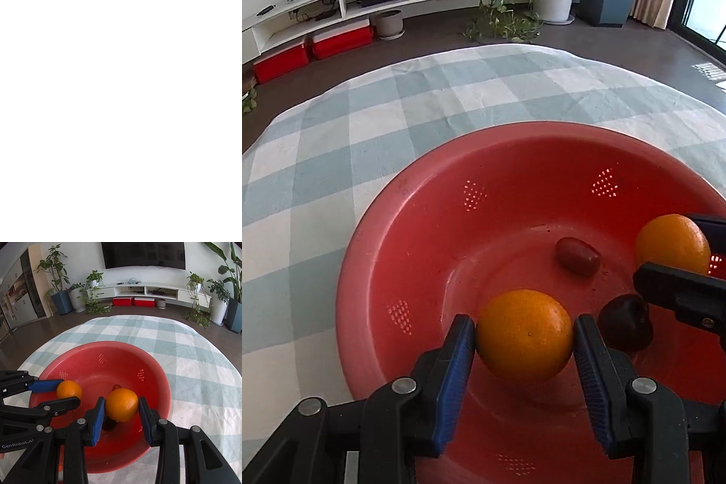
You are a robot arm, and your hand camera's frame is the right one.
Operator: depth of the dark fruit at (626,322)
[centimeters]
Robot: 14.0
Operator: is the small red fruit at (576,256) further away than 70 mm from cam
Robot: Yes.
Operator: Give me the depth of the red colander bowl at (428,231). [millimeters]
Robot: 161
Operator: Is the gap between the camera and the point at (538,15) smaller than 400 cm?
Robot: Yes.
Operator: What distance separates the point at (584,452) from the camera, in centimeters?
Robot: 11.0
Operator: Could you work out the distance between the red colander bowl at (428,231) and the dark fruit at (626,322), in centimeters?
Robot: 10.7
